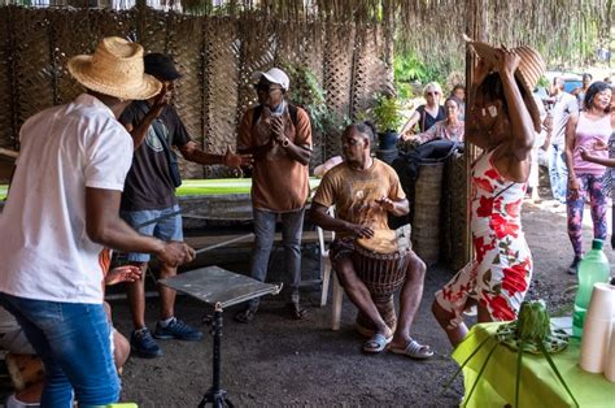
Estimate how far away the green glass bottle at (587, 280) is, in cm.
253.3
